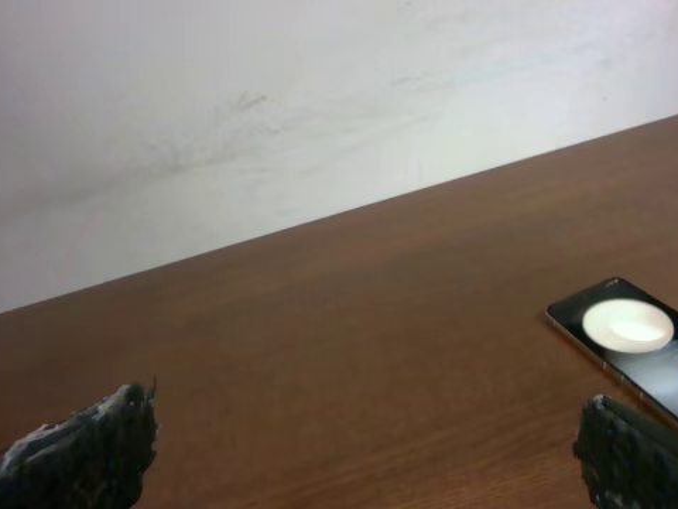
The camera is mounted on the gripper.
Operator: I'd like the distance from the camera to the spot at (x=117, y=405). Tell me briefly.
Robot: It's about 0.087 m away.
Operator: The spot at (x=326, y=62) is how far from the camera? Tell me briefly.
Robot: 0.543 m.
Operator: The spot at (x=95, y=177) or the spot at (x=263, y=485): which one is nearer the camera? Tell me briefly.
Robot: The spot at (x=263, y=485), it seems.
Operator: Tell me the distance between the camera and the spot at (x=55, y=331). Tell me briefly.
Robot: Roughly 0.566 m from the viewpoint.
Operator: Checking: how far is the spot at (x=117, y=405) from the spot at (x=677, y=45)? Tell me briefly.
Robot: approx 0.738 m
